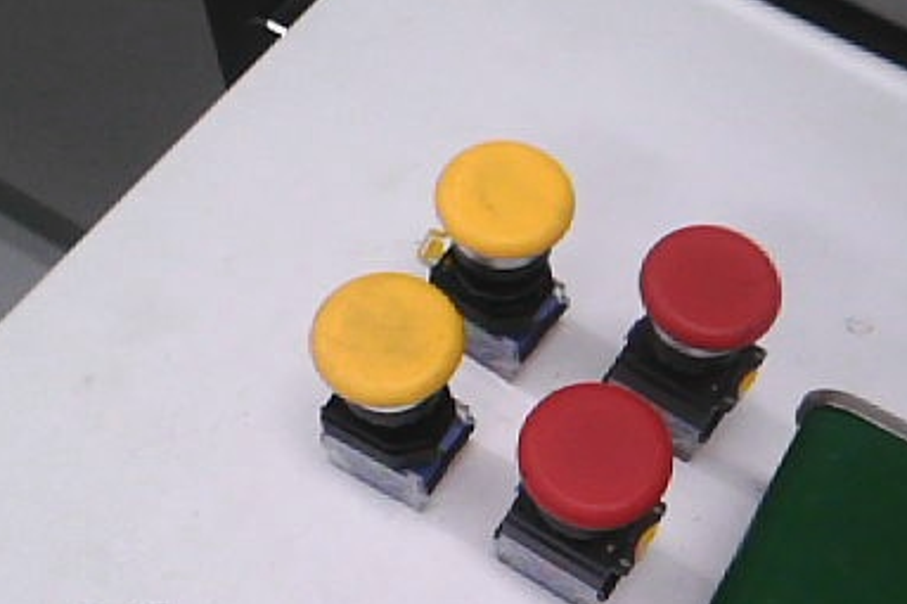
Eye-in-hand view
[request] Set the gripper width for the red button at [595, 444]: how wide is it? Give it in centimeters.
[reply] approx. 3.7 cm
